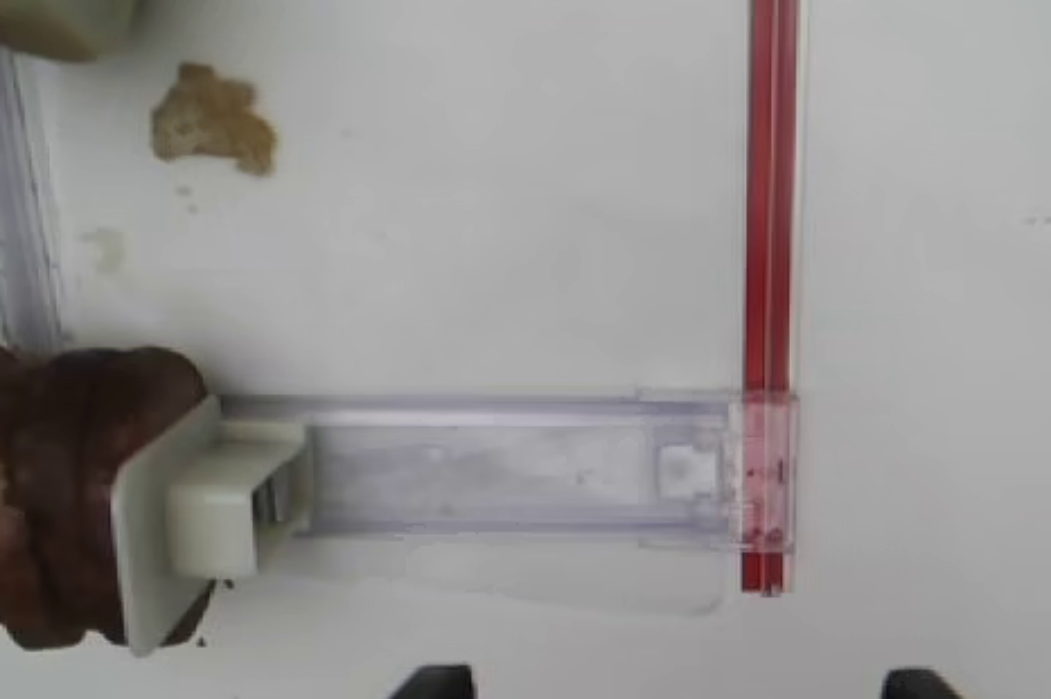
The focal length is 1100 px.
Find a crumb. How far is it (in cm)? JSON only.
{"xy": [206, 113], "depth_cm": 23.5}
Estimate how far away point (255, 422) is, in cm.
24.7
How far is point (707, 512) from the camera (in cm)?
26.0
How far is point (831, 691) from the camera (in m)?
0.274
